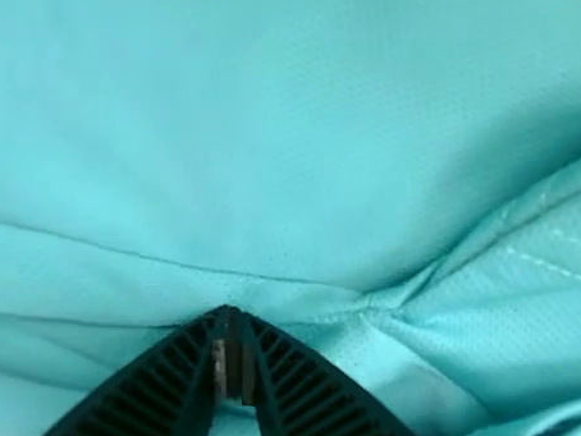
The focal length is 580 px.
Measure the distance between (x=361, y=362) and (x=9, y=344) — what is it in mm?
84

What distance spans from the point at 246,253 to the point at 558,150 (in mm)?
72

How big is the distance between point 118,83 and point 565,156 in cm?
9.7

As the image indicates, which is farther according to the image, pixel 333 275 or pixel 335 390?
pixel 333 275

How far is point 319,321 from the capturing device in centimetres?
13.8

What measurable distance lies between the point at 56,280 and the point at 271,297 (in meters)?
0.050

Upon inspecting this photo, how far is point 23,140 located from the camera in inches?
4.94

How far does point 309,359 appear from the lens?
109 millimetres

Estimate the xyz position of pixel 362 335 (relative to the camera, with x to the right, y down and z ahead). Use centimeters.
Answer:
(1.7, 2.7, 13.5)

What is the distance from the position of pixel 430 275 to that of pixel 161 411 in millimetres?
69

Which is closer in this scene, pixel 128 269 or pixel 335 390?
pixel 335 390

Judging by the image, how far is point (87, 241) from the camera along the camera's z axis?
133 millimetres

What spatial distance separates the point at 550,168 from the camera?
5.15 inches

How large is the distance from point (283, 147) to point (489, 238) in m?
0.049

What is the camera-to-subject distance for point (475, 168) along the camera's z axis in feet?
0.427

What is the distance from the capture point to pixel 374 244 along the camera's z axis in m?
0.135

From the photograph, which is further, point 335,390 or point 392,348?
point 392,348

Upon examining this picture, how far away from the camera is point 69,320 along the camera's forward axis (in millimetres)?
136

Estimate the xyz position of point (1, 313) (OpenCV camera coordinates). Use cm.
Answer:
(-6.8, 2.3, 13.4)

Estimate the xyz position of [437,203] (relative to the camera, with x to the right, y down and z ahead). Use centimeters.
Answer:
(3.3, -0.3, 13.2)

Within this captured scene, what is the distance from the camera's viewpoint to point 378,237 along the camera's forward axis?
13.4 centimetres
